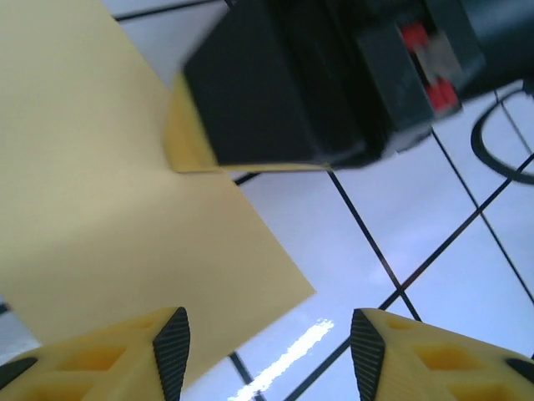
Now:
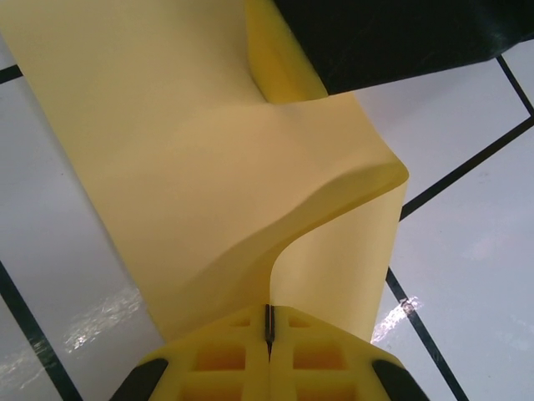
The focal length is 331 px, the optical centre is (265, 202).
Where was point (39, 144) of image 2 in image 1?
out of view
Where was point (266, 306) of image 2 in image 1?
on the gripper
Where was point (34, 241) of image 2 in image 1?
out of view
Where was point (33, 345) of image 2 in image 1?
out of view
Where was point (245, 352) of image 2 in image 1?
on the gripper
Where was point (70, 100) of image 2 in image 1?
out of view
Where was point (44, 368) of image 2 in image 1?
out of view
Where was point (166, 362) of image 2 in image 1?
on the gripper
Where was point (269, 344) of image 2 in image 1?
on the gripper
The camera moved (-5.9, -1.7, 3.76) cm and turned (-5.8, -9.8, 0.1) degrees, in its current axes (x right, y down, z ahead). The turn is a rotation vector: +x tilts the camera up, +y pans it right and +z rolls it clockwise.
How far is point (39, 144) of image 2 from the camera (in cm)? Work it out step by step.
In image 1: out of view, so can't triangulate
Estimated depth ~ 9.6 cm
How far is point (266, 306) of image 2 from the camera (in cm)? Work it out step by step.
In image 1: it moves with the camera, so can't triangulate
Estimated depth ~ 9.0 cm
